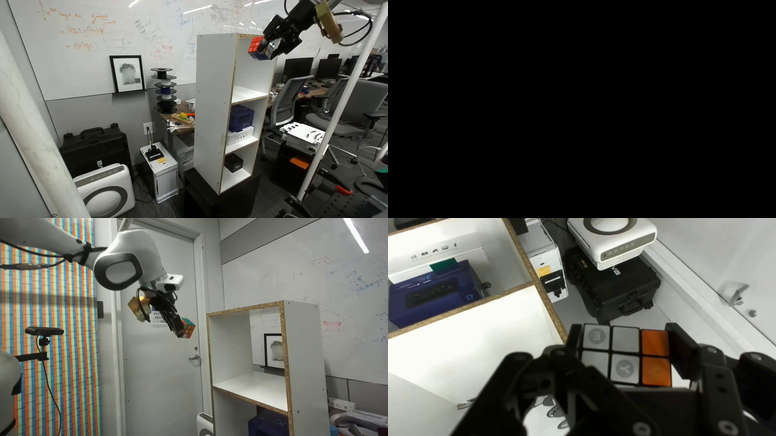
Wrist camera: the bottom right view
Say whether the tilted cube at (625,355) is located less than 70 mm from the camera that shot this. No.
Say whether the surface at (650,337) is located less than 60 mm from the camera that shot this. No.
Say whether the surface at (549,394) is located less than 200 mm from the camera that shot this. Yes.
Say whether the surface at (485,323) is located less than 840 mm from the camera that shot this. Yes.
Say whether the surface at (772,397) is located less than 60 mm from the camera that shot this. No.
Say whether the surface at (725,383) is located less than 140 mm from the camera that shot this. Yes.
